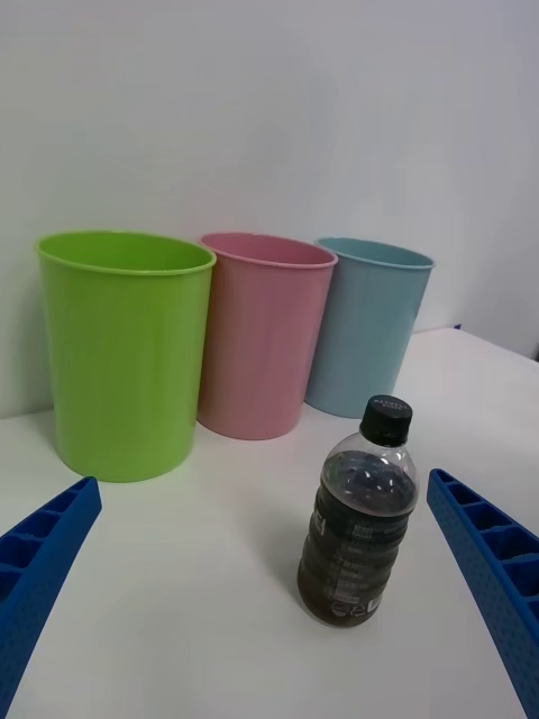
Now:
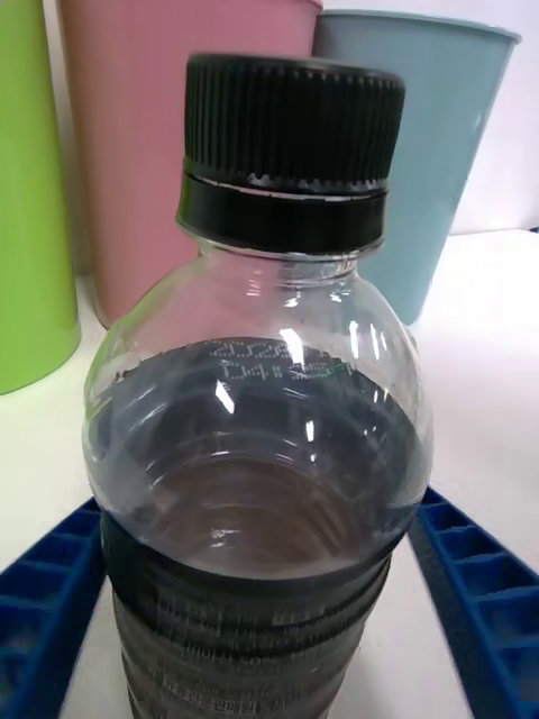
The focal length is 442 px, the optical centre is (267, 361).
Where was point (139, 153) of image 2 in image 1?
[248, 338]
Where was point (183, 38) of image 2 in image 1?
[279, 292]
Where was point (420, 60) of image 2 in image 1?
[386, 282]
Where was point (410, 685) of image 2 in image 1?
[410, 589]
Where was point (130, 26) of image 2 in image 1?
[254, 286]
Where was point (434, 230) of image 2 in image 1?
[395, 360]
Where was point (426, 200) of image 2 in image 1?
[390, 345]
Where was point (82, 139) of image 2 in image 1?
[212, 327]
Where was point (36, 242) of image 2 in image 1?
[195, 387]
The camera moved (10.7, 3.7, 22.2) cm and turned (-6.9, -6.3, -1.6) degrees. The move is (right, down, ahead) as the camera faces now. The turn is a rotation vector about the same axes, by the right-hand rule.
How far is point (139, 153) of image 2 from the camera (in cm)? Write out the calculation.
Same point in image 1: (248, 338)
Lens distortion: small
With the camera's turn undone = (248, 338) rotated by (6.9, 6.3, 1.6) degrees = (298, 284)
Disparity in x = 298 - 139 = 159 px
Pixels from centre = 298 - 267 = 31 px
Depth = (focal length × move right - pixels from centre × move ahead) / disparity = (442 × 10.7 - 31 × 22.2) / 159 = (4729.4 - 688.2) / 159 = 4041.2 / 159 = 25.4 cm
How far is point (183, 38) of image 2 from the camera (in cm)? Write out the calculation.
Same point in image 1: (279, 292)
Lens distortion: small
With the camera's turn undone = (279, 292) rotated by (6.9, 6.3, 1.6) degrees = (332, 236)
Disparity in y = 236 - 38 = 198 px
Pixels from centre = 236 - 361 = -125 px
Depth = (focal length × move down - pixels from centre × move ahead) / disparity = (442 × 3.7 - (-125) × 22.2) / 198 = (1635.4 - (-2775)) / 198 = 4410.4 / 198 = 22.3 cm
